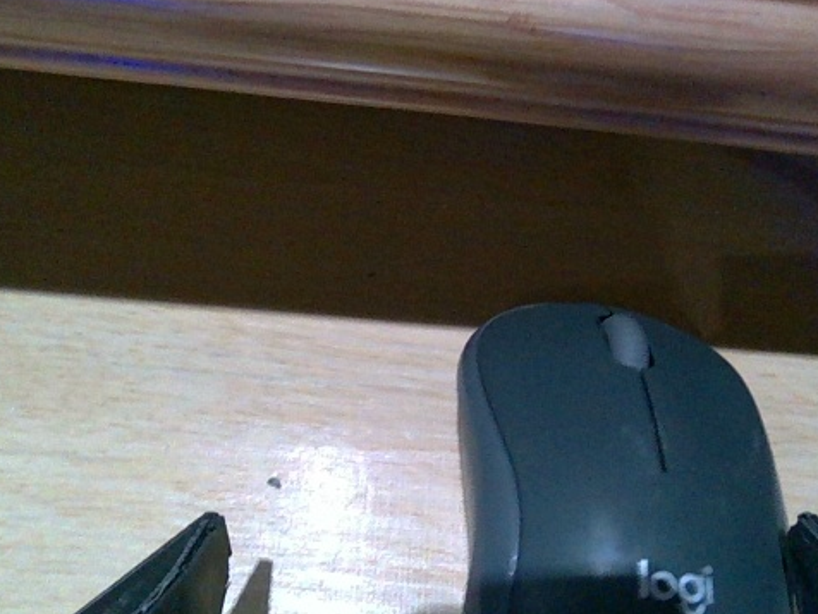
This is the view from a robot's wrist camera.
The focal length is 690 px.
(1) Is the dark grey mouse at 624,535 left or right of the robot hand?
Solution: right
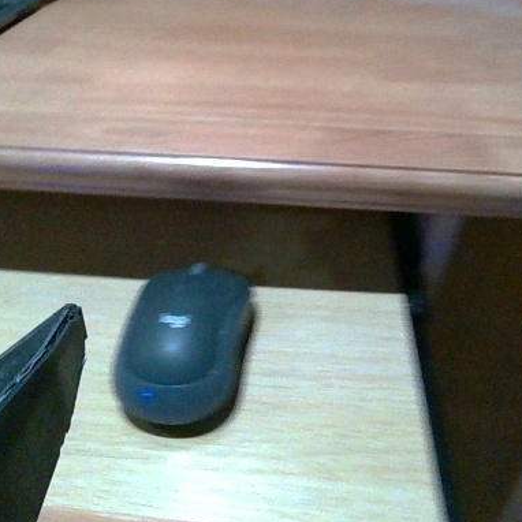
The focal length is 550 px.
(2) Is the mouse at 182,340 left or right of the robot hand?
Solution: left
